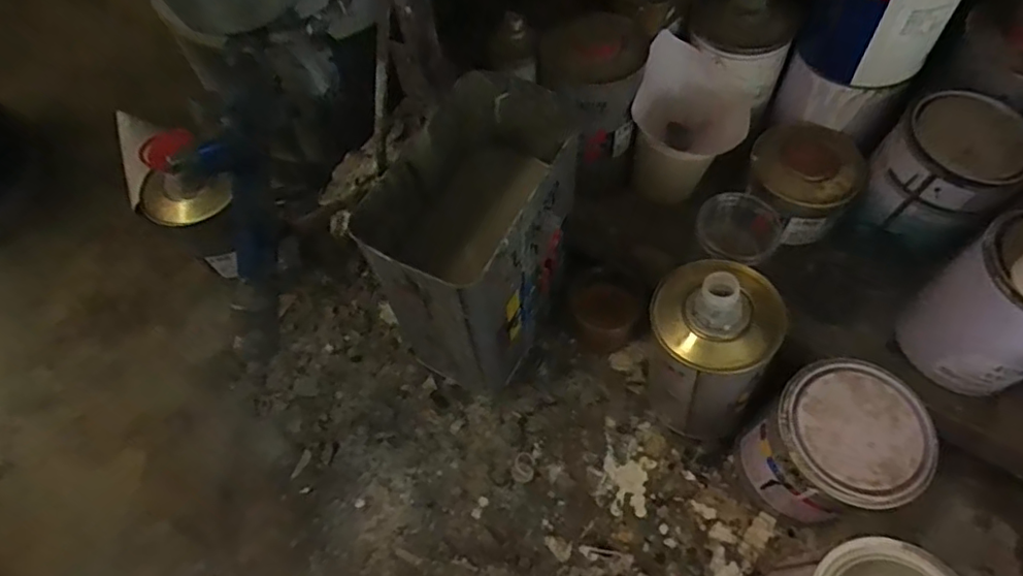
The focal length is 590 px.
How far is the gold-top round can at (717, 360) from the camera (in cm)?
51.8
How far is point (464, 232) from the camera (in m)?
0.48
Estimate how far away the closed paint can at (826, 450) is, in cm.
49.5
